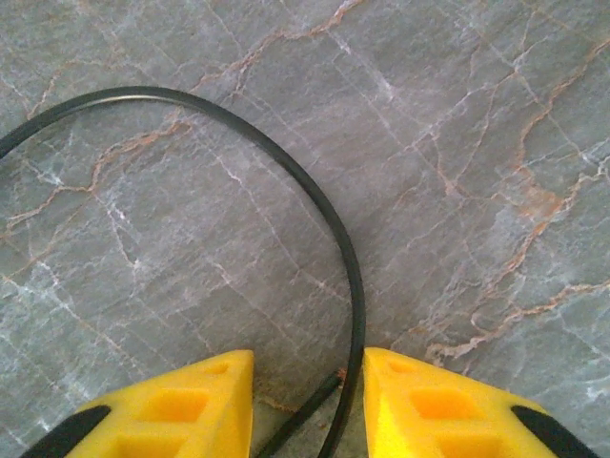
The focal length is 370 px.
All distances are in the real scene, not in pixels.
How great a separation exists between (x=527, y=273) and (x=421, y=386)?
1.76 inches

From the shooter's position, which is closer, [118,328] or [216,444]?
[216,444]

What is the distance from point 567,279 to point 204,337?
3.66 inches

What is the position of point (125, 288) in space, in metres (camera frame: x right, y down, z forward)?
(-0.048, 0.016, 0.096)

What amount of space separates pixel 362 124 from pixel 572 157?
0.176ft

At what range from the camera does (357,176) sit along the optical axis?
9.5cm

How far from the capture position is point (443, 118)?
9.5 centimetres

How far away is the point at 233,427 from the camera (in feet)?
0.219

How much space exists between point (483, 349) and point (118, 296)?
94mm

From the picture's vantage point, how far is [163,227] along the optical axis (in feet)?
0.315

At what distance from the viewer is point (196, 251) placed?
96 mm

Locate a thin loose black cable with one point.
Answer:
(354, 277)

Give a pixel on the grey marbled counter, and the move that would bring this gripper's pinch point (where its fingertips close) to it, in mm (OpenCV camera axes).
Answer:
[457,143], offset (38, -56, 1)

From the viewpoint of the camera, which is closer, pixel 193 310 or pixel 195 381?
pixel 195 381

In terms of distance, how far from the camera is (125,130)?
0.318ft

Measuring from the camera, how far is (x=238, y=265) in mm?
95

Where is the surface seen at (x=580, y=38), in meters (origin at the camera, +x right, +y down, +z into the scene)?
(0.069, -0.048, 0.094)

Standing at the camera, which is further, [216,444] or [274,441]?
[274,441]

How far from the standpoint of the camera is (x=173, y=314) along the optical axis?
0.314 ft
